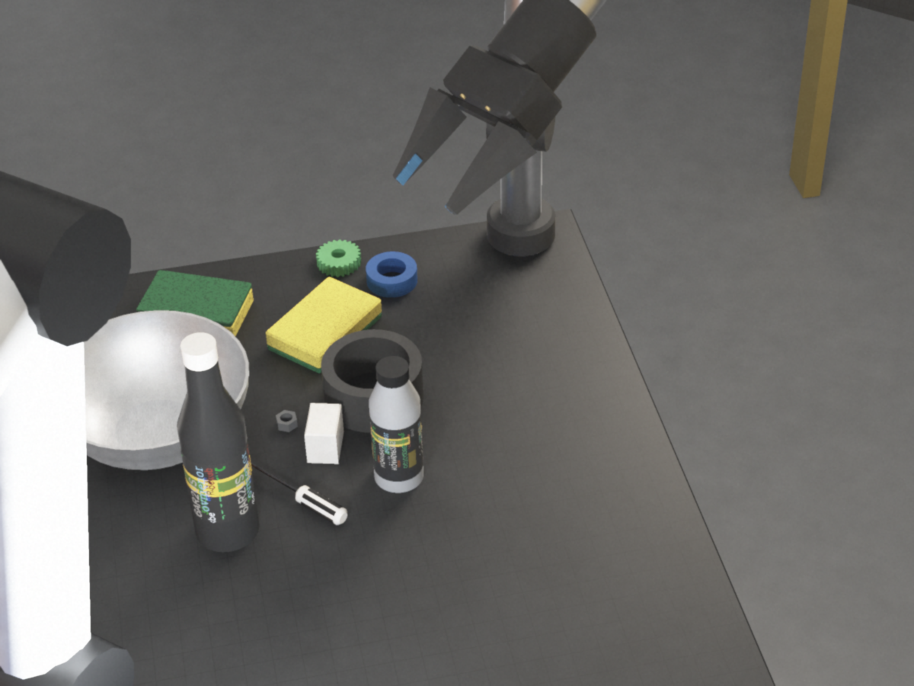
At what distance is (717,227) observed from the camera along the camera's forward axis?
137.85 inches

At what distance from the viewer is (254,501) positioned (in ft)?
5.40

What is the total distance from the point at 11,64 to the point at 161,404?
2405 mm

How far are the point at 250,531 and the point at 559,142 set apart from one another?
2.19m

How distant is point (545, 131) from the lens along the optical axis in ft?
6.11

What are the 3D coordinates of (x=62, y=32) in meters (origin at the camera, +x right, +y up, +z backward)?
(-0.903, 0.711, -4.093)

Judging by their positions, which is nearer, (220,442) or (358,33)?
(220,442)

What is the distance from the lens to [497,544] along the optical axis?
165.4 cm

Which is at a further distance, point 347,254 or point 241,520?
point 347,254

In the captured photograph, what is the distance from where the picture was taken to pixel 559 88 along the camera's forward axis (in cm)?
387.6

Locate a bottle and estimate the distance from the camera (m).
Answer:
(396, 427), 1.649 m

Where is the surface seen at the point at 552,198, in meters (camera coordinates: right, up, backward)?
(0.192, 0.289, -3.583)

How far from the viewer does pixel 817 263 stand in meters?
3.41

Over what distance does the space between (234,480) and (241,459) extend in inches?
0.85

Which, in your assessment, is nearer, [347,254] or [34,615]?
[34,615]

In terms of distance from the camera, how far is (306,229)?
3526 mm

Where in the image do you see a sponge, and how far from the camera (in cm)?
(322, 322), 185.6 cm

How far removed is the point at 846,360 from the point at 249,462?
1822 mm

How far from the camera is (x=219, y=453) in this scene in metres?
1.57
